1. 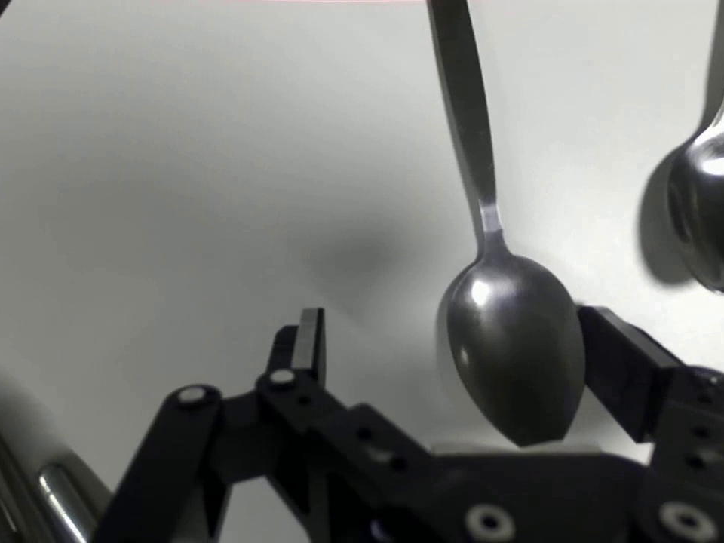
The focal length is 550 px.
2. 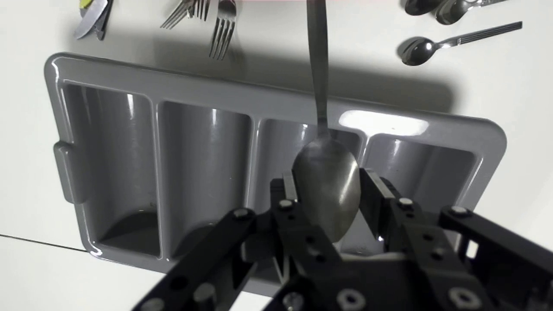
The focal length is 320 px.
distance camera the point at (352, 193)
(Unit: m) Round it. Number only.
0.16
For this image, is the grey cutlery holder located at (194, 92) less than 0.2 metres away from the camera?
no
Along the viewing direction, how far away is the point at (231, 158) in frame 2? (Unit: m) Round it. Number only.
0.47
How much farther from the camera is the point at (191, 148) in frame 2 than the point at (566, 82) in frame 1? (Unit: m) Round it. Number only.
0.29
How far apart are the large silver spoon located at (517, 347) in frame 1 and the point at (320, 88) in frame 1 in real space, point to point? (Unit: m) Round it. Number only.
0.10
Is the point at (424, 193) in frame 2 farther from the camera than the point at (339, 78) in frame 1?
yes
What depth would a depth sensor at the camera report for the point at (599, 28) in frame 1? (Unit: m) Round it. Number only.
0.17
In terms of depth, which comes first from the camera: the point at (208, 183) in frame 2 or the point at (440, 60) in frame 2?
point at (440, 60) in frame 2
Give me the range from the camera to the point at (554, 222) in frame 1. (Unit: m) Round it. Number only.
0.17
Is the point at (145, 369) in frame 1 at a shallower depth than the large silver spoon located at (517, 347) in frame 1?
no
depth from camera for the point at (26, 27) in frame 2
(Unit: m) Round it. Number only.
0.45
